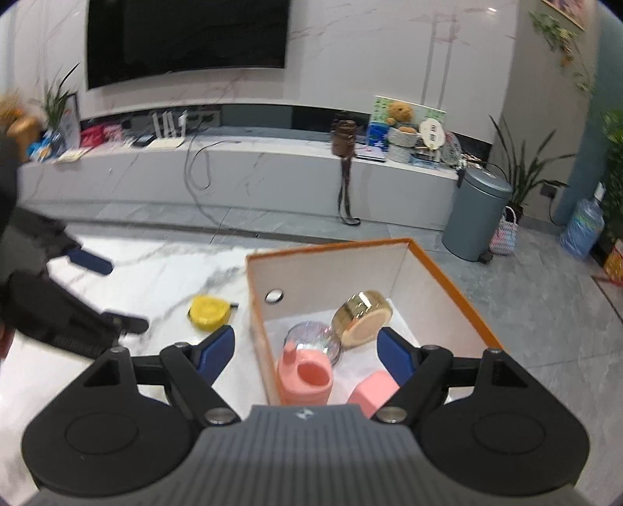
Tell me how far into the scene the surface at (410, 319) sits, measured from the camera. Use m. 0.382 metres
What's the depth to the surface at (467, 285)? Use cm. 110.7 centimetres
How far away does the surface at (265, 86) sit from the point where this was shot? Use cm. 127.4 centimetres
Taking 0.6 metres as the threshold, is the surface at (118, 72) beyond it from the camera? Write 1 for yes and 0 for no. 1
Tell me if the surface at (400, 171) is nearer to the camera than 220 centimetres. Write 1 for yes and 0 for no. 1
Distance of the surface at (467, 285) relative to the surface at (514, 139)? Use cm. 99.0 centimetres
